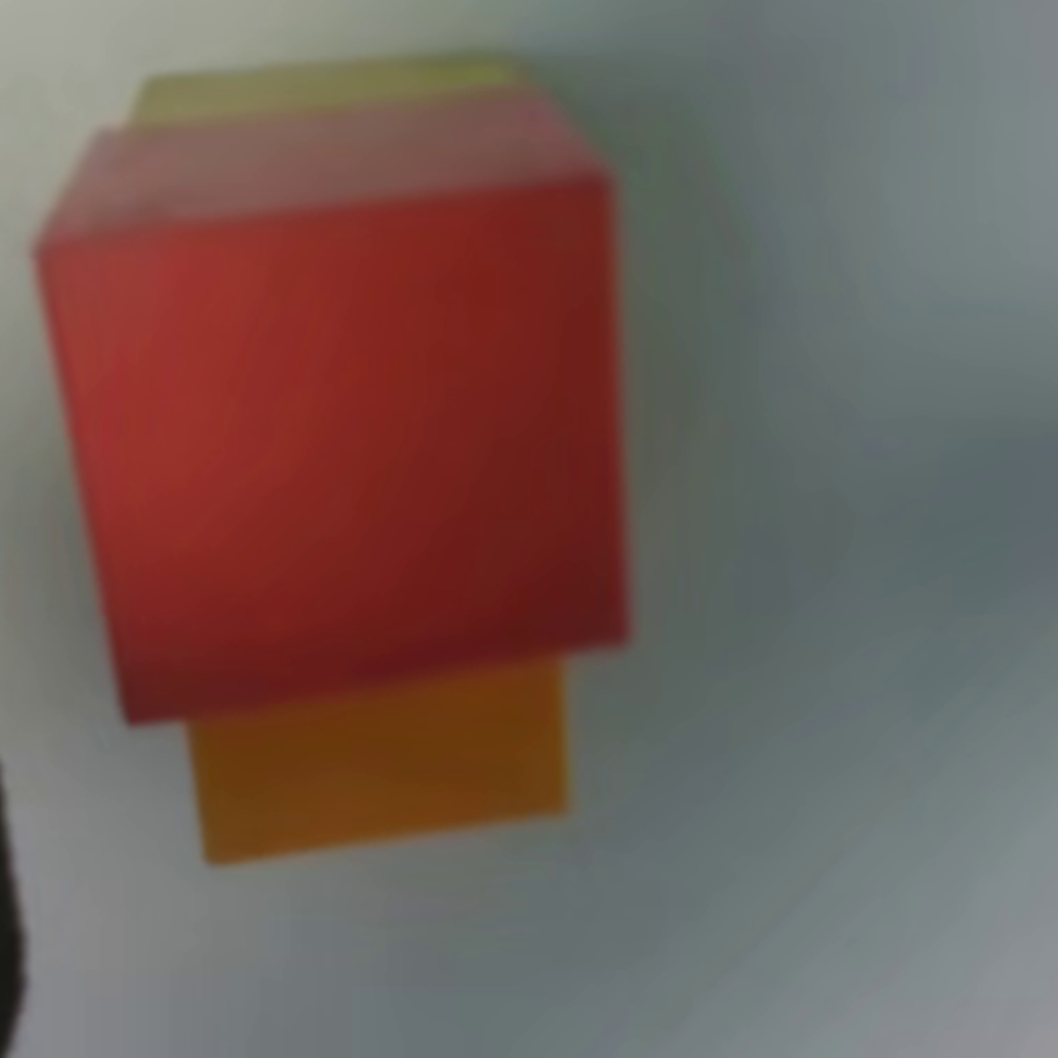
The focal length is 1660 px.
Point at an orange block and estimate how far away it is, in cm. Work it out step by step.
Pixel: (458, 751)
Endpoints: (199, 790), (563, 734)
Size in the image = sqrt((563 - 199)**2 + (790 - 734)**2) = 368 px
Real size ~ 3.7 cm
Distance = focal length * real size / size in the image = 1660 * 3.7 / 368 = 16.7 cm
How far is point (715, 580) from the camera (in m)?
0.225
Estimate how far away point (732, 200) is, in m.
0.207
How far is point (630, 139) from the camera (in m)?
0.202
